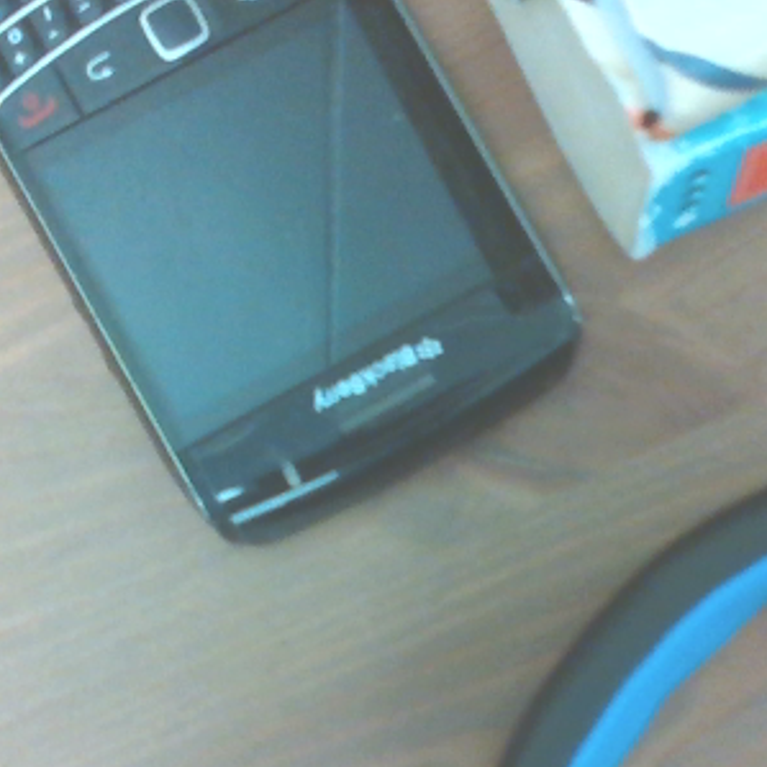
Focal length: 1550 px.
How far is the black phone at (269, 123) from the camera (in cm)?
20.8
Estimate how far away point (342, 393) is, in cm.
20.5
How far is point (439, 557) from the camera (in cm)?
21.6
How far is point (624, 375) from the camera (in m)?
0.219
